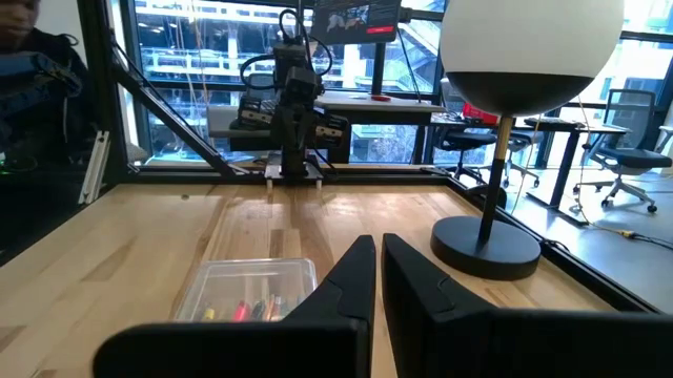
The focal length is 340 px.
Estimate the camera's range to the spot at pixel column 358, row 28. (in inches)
approx. 47.4 in
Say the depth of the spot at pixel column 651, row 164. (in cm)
approx. 296.2 cm
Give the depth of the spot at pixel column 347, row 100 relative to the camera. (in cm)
approx. 115.5 cm
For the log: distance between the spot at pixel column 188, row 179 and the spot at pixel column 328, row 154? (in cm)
approx. 47.7 cm
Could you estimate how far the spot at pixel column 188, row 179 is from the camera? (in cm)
approx. 71.4 cm
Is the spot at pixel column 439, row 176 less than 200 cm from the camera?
yes
